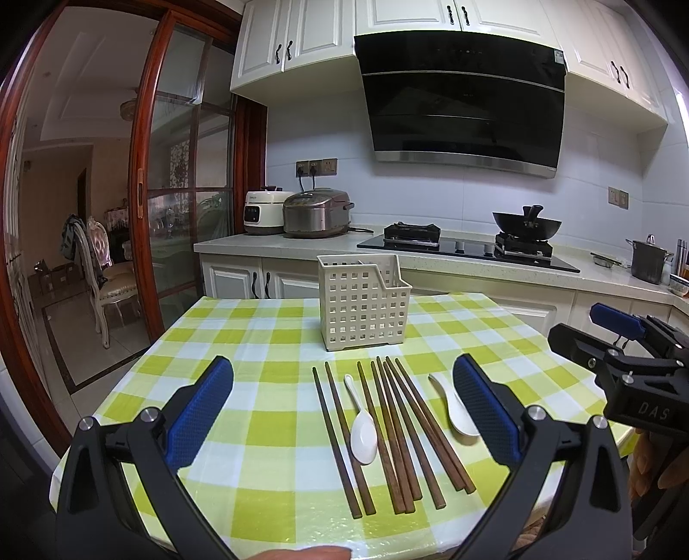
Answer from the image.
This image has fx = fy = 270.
* **the kitchen counter located at <431, 254> vs the chopsticks located at <385, 443> closest:** the chopsticks
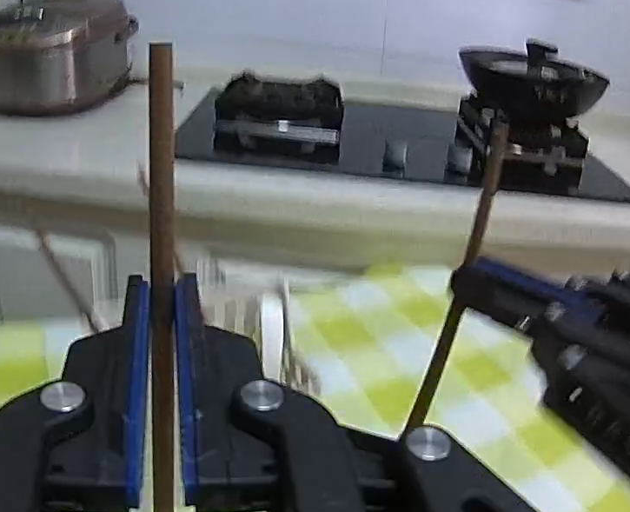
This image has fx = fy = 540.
* **point <257, 489> vs point <536, 480> closest:** point <257, 489>
